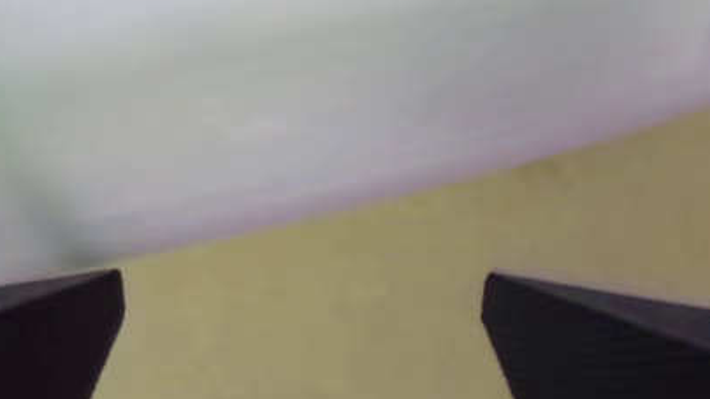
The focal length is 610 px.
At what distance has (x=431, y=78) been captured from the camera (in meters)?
0.55

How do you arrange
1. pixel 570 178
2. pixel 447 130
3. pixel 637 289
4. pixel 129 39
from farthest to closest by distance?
pixel 447 130
pixel 570 178
pixel 637 289
pixel 129 39

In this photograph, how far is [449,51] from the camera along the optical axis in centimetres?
53.3

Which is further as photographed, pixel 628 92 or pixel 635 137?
pixel 628 92

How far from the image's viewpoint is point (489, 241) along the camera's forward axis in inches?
19.71

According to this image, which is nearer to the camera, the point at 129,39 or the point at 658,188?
the point at 129,39

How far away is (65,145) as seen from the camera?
1.585 ft

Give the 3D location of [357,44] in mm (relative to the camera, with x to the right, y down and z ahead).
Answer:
(3, -129, 496)

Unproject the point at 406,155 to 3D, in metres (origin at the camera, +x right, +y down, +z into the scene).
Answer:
(0.054, -0.045, 0.624)

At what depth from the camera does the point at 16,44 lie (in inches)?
15.27

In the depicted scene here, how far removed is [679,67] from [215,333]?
603mm

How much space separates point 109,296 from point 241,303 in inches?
15.09

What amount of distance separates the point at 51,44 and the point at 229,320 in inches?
9.99

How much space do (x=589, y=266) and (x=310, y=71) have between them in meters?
0.29

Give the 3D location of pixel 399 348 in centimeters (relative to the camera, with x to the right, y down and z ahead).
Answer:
(3.5, 11.4, 45.2)

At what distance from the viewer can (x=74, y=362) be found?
0.09 m

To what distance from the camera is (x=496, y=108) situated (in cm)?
60.7

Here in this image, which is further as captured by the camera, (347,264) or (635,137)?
(635,137)

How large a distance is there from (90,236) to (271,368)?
266mm

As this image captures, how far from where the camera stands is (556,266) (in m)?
0.48

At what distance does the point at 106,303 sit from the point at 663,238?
0.51 meters

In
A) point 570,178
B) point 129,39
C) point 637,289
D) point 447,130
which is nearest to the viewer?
point 129,39

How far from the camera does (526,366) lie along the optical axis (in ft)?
0.29
